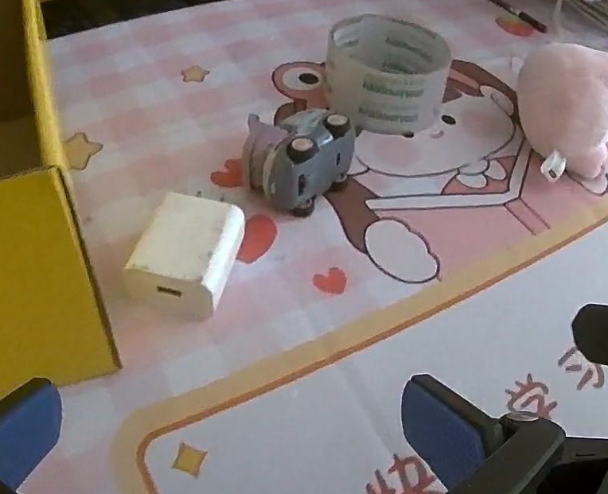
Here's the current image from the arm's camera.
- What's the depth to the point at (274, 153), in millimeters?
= 293
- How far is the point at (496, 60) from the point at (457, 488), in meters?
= 0.442
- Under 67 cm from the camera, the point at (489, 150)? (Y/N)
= Y.
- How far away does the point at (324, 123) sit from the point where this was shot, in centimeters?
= 30.7
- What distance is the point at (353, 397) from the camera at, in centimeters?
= 24.9
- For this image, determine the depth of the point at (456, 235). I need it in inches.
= 12.5
